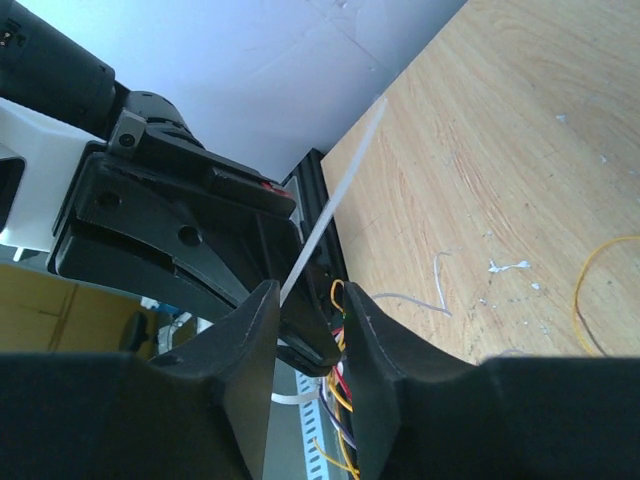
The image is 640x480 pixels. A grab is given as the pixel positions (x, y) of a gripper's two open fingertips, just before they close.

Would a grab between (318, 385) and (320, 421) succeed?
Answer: Yes

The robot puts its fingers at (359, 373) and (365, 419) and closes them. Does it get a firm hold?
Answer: No

